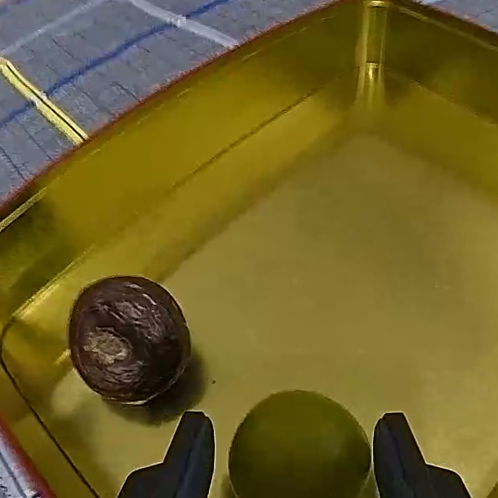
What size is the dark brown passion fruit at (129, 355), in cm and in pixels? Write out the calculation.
Physical size ≈ 3.9 cm
Opposite edges: (129, 276), (129, 404)
Size in pixels = 404 - 276 = 128 px
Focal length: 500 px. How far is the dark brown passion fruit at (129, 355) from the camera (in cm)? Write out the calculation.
Depth = focal length * physical size / size in pixels = 500 * 3.9 / 128 = 15.2 cm
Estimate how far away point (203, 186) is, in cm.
20.6
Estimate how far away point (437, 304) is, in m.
0.173
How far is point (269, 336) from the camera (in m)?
0.169
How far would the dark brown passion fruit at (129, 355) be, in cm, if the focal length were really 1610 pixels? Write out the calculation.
Depth = focal length * physical size / size in pixels = 1610 * 3.9 / 128 = 49.1 cm
